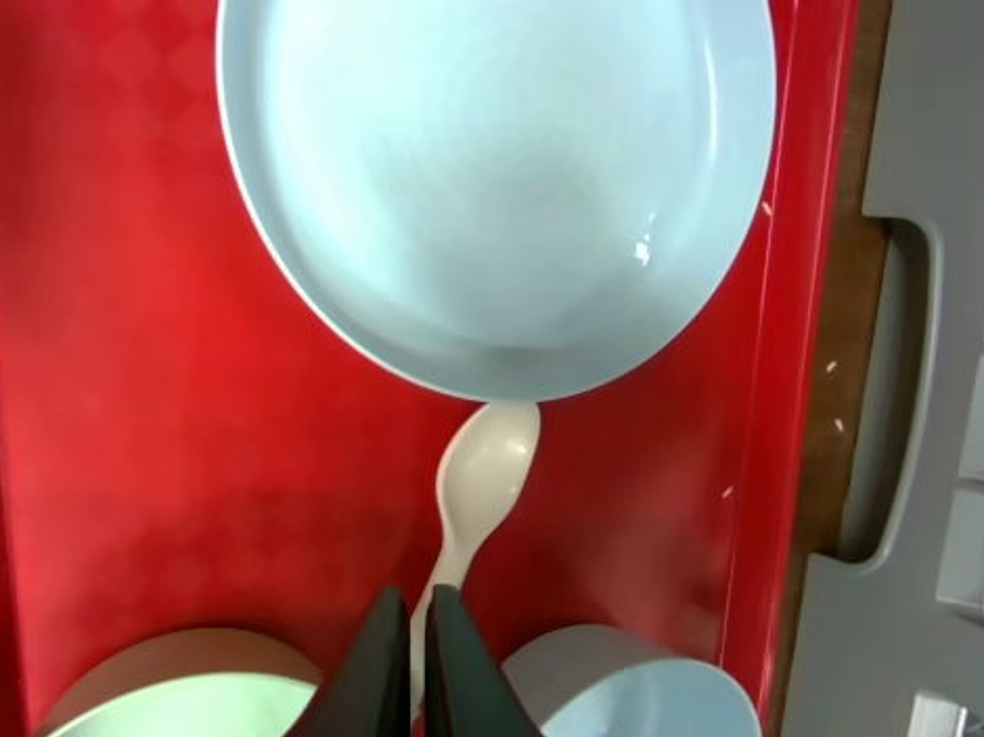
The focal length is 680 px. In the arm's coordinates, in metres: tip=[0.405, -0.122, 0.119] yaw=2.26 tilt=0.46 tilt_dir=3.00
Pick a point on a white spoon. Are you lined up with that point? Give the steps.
White spoon: pixel (490, 451)
Spot straight below the gripper: (283, 427)
Gap right in the image ~ 0.067 m
Gap up in the image ~ -0.011 m
Image right, in the arm's axes = (cos(yaw), sin(yaw)) = (cos(2.26), sin(2.26)) = (-0.636, 0.772)
Image up, in the arm's axes = (-sin(yaw), cos(yaw)) = (-0.772, -0.636)
Move = gap right * image right + gap up * image up = 0.067 * (-0.636, 0.772) + (-0.011) * (-0.772, -0.636) = (-0.034, 0.059) m
Target = tip + move = (0.405, -0.122) + (-0.034, 0.059) = (0.371, -0.063) m
Distance to move = sqrt((-0.034)**2 + 0.059**2) = 0.068 m
Lined up (within 0.02 m)? 0.068 >= 0.02, so no
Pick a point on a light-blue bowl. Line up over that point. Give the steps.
Light-blue bowl: pixel (499, 153)
Spot straight below the gripper: (283, 427)
Gap right in the image ~ 0.071 m
Gap up in the image ~ 0.086 m
Image right, in the arm's axes = (cos(yaw), sin(yaw)) = (cos(2.26), sin(2.26)) = (-0.636, 0.772)
Image up, in the arm's axes = (-sin(yaw), cos(yaw)) = (-0.772, -0.636)
Move = gap right * image right + gap up * image up = 0.071 * (-0.636, 0.772) + 0.086 * (-0.772, -0.636) = (-0.112, 0.000) m
Target = tip + move = (0.405, -0.122) + (-0.112, 0.000) = (0.293, -0.122) m
Distance to move = sqrt((-0.112)**2 + 0.000**2) = 0.112 m
Lined up before moving (within 0.02 m)? 0.112 >= 0.02, so no
